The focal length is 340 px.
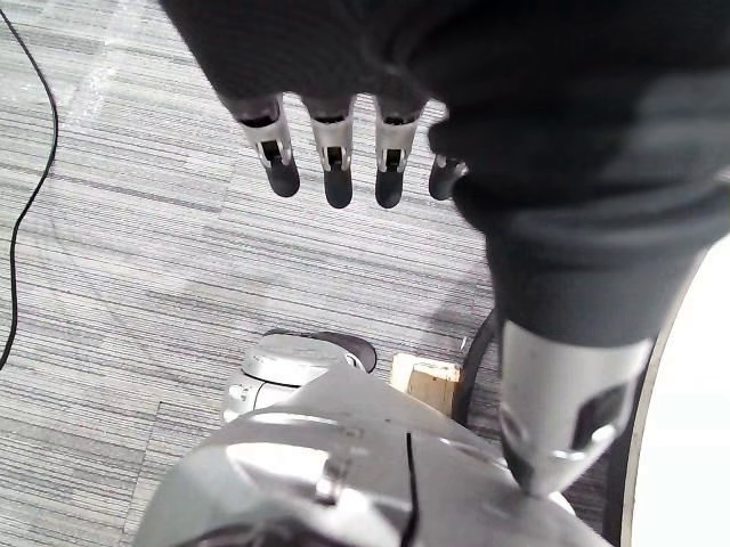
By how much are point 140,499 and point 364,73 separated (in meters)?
0.712

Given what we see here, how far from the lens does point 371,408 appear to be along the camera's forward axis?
0.149m

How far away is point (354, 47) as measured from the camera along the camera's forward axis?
6.9 cm

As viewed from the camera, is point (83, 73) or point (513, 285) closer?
point (513, 285)

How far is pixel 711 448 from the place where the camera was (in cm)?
24.1

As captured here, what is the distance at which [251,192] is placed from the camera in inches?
25.16

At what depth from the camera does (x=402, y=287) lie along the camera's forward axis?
616 millimetres

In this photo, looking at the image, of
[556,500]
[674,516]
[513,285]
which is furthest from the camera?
[674,516]

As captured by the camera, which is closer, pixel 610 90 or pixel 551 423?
pixel 610 90

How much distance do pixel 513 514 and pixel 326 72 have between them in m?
0.116

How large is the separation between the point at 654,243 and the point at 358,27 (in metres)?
0.061

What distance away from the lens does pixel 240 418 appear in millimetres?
129

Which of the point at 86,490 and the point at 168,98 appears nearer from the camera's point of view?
the point at 86,490

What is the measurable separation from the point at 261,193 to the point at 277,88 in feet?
1.951

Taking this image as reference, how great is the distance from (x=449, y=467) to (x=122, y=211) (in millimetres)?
734

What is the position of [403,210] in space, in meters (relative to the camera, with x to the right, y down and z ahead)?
(0.053, -0.137, 0.638)

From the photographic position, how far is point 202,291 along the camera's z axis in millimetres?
606

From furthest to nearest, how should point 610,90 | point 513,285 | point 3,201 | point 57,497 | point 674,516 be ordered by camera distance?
point 3,201 → point 57,497 → point 674,516 → point 513,285 → point 610,90

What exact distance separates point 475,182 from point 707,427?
0.307 m

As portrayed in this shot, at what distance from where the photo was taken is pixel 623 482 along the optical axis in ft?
0.772

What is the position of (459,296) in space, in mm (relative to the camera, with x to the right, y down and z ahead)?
(151, 23, 617)

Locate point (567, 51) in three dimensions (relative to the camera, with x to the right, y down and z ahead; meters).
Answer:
(0.025, -0.030, 0.044)

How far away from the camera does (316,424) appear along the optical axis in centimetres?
12.1
